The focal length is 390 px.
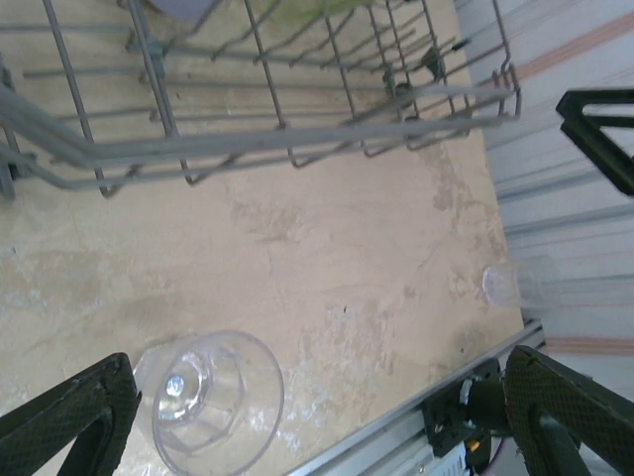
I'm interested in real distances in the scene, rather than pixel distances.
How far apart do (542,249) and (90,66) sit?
0.771 metres

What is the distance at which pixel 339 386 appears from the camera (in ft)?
1.303

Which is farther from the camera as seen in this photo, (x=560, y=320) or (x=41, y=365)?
(x=560, y=320)

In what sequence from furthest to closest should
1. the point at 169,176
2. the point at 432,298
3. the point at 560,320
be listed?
1. the point at 560,320
2. the point at 432,298
3. the point at 169,176

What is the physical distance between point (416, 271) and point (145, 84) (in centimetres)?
38.3

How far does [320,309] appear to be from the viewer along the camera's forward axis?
1.309 feet

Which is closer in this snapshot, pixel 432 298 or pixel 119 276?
pixel 119 276

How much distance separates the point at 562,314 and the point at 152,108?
0.768 metres

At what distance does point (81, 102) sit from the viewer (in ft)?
0.905

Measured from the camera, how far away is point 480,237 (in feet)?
2.133

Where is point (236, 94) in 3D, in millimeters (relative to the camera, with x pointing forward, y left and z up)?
(375, 75, 137)

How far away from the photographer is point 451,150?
0.634 meters

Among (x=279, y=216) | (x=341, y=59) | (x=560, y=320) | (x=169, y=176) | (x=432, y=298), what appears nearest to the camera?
(x=169, y=176)

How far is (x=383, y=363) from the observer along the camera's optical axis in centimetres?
44.6

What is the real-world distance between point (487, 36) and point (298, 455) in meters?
0.826

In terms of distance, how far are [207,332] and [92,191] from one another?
0.139 m

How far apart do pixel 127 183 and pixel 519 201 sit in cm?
72.1

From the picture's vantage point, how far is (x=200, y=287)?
0.320 m

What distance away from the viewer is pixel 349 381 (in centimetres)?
40.7

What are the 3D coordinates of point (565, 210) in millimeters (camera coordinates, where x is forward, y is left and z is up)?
(703, -463, 46)

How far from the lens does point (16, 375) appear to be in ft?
0.770

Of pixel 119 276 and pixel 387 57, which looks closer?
pixel 119 276

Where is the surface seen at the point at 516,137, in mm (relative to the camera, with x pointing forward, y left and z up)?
(752, -400, 192)
